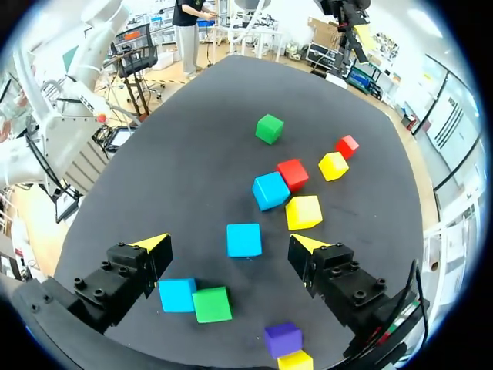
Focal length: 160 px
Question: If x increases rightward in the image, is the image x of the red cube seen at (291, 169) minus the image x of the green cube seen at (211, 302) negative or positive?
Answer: positive

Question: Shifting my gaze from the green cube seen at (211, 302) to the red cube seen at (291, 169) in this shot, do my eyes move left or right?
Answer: right

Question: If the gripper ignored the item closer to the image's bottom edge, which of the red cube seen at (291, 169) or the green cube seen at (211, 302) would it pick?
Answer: the red cube

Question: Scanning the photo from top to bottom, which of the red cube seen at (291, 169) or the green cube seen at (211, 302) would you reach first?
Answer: the red cube

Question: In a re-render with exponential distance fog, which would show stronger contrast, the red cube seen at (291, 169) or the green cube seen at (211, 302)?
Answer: the green cube

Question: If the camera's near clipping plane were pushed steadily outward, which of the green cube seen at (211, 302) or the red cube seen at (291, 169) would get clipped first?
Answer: the green cube

